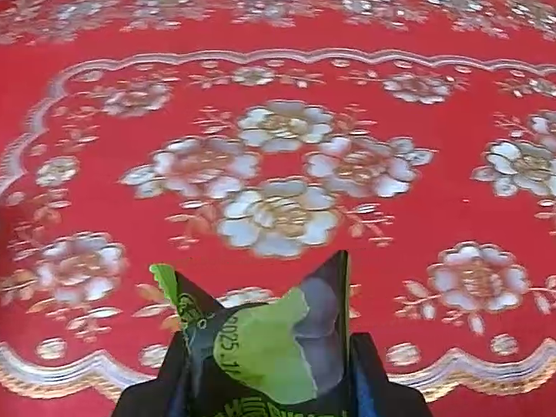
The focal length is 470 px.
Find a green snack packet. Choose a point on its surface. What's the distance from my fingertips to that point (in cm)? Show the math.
Where the fingertips would meet: pixel (268, 352), depth ≈ 13.1 cm
Green snack packet: pixel (272, 399), depth ≈ 9.4 cm
Forward = object depth − fingertip depth = 9.4 − 13.1 = -3.7 cm
Right of the fingertips ≈ 0.1 cm
Down from the fingertips ≈ 0.1 cm
Distance = √(forward² + right² + down²) = √((-3.7)² + 0.1² + 0.1²) = 3.7 cm
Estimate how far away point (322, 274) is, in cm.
11.2
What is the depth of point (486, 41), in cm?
37.6
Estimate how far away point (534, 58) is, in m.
0.359
